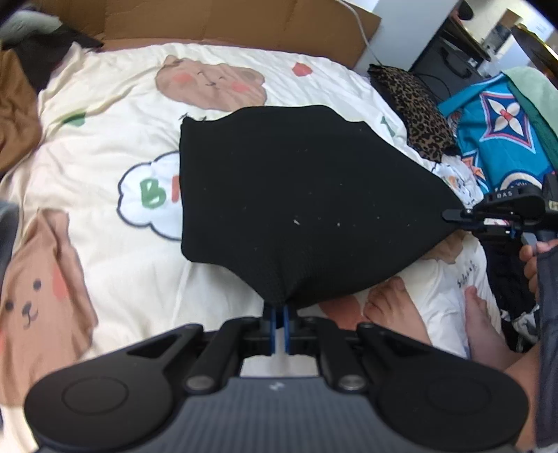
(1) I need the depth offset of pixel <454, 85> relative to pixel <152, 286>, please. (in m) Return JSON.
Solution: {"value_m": 0.563}
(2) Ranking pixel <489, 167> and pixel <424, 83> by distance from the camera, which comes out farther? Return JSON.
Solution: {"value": "pixel <424, 83>"}
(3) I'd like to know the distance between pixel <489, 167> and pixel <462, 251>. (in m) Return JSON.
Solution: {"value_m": 0.400}
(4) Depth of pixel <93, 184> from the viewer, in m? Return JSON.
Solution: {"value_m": 0.225}
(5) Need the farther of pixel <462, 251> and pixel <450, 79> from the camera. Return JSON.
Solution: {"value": "pixel <450, 79>"}
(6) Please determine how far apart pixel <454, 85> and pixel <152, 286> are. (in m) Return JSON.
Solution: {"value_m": 1.284}
